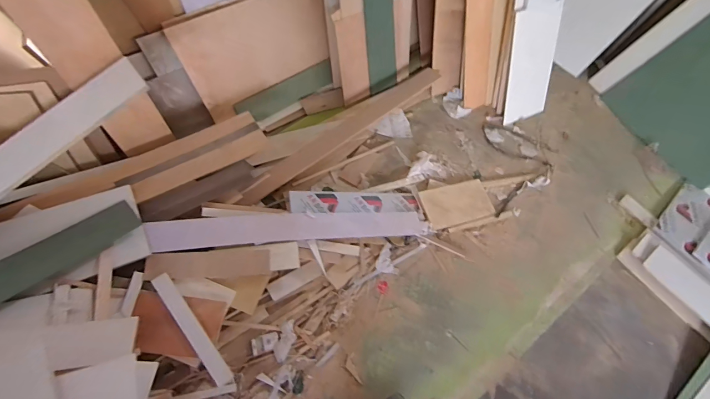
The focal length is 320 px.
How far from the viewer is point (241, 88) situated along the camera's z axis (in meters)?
1.671

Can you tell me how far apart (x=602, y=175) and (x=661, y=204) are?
1.064 feet

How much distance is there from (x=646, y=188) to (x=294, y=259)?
1.906 meters

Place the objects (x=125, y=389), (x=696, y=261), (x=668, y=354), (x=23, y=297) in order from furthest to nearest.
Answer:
1. (x=696, y=261)
2. (x=668, y=354)
3. (x=23, y=297)
4. (x=125, y=389)

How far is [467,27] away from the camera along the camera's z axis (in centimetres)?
172.5

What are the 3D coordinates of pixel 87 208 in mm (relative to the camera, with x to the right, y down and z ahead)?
(-976, 33, 1176)

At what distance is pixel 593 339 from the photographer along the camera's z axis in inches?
54.23

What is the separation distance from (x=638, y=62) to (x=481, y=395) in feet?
7.056

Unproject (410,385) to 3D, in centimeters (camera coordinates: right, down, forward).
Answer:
(21.9, 73.0, 126.6)

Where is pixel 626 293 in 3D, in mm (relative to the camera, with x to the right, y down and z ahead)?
(1261, 439, 1498)

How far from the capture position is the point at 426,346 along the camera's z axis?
136.2 cm

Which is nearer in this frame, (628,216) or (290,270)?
(290,270)

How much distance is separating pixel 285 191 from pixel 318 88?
676 mm

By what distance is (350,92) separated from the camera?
5.944 feet

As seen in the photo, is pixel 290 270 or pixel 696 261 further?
pixel 696 261

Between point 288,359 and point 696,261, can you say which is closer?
point 288,359

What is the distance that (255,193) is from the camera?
145.5 cm

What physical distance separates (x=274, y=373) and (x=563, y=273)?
1370 mm

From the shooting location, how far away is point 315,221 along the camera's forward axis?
140.2cm

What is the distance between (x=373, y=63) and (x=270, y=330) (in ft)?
4.682

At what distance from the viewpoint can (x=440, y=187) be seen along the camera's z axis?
1710mm

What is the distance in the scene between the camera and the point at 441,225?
1605mm

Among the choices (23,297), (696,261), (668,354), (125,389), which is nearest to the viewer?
(125,389)
